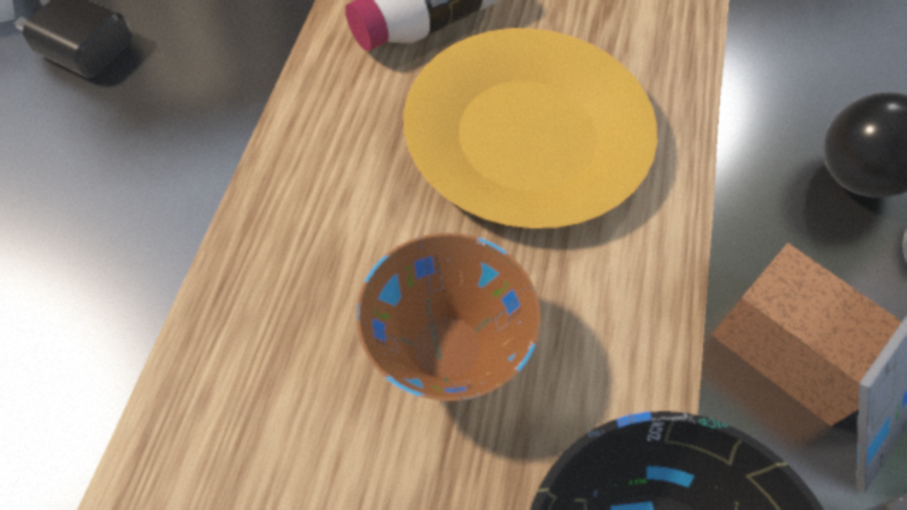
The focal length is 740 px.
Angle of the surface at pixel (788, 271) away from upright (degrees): 90
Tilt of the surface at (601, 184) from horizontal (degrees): 20
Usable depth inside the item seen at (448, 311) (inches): 1.6
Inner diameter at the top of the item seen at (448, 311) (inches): 3.2
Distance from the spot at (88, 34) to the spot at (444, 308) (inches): 10.7
